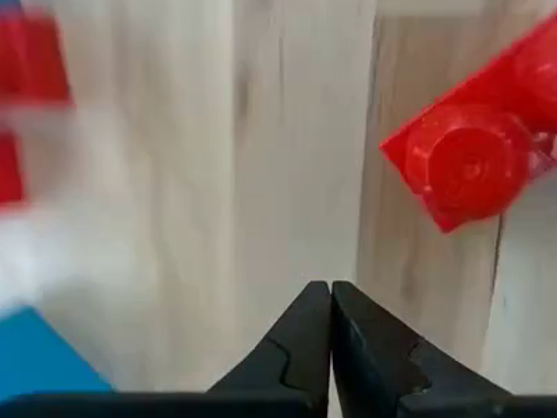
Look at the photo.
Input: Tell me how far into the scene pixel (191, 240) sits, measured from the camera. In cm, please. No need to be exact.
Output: Pixel (191, 240) sits about 17 centimetres away.
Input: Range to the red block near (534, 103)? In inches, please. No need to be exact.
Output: Its depth is about 4 inches.
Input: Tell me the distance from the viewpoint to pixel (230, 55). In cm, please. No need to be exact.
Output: 15 centimetres from the camera.
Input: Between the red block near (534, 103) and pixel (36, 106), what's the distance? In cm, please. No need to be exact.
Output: That's roughly 17 centimetres.
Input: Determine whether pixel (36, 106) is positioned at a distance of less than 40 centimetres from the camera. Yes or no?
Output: Yes.
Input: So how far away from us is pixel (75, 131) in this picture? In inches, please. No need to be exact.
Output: It's roughly 7 inches from the lens.
